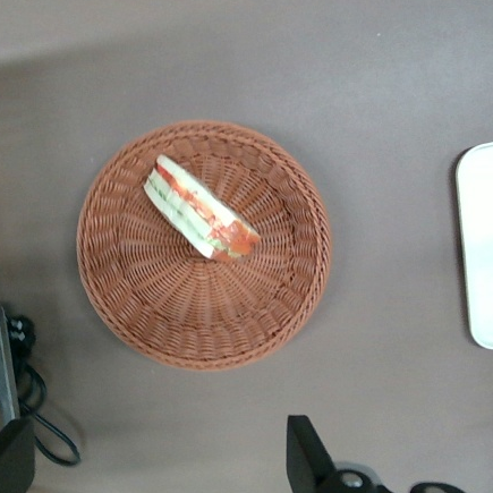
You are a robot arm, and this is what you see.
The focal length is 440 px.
1. Measure the width of the round reddish-brown basket from the image. No need to be exact. Use a full sentence.
The round reddish-brown basket measures 29 centimetres across.
2. Quick check: width of the sandwich? No need to be exact. Use a full sentence.
A grasp on the sandwich requires a jaw opening of about 5 centimetres.
3. How far is the round reddish-brown basket from where the picture was taken? No need to be exact. Use a full sentence.
Measured from the camera, the round reddish-brown basket is 52 centimetres away.
4. What's the real length of the sandwich, longest dimension? No need to be exact. Use a full sentence.
The estimate for the length of the sandwich is 14 centimetres.
